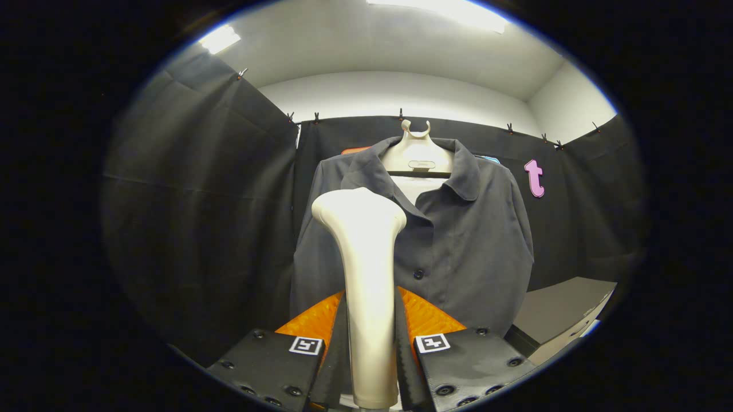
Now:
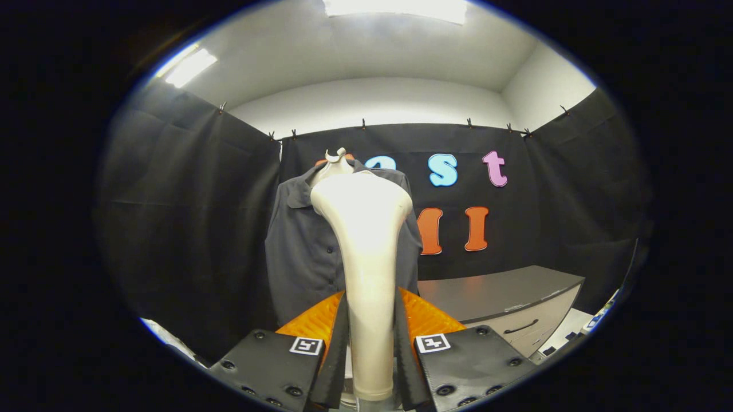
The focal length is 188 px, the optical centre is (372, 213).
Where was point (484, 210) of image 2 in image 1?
hidden
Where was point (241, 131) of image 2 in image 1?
[258, 103]
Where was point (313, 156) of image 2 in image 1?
[339, 143]
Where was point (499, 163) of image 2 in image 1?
[538, 173]
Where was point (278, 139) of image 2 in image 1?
[296, 122]
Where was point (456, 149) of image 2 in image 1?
[500, 153]
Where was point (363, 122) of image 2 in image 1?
[400, 112]
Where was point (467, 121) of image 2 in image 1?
[507, 126]
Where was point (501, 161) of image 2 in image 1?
[540, 171]
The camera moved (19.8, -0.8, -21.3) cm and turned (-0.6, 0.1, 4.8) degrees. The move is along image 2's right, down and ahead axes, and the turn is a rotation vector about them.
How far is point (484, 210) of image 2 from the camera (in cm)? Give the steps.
In image 1: hidden, so can't triangulate
Depth by eye ≈ 113.6 cm
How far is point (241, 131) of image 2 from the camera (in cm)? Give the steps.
In image 1: (258, 103)
Lens distortion: too large to triangulate
Depth by eye ≈ 93.6 cm
